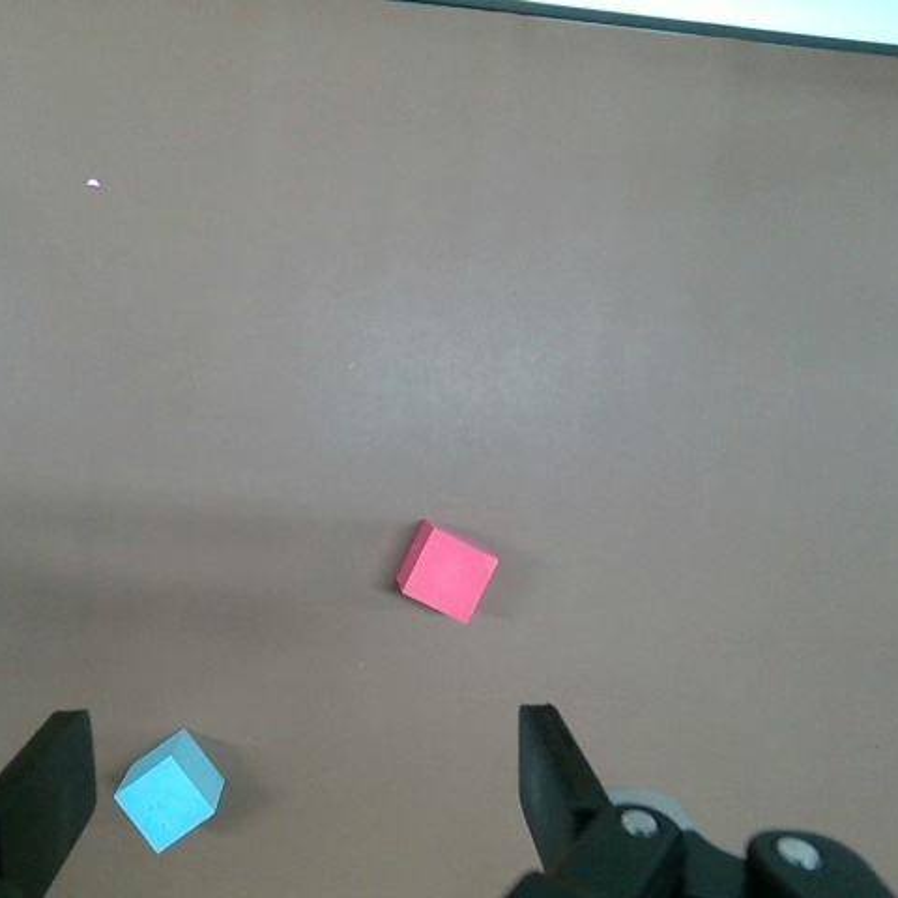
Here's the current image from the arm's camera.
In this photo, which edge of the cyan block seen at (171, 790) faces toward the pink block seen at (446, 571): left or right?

right

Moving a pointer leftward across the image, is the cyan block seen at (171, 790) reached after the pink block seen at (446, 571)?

yes

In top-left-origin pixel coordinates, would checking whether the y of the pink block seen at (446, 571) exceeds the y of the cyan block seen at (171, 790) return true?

no

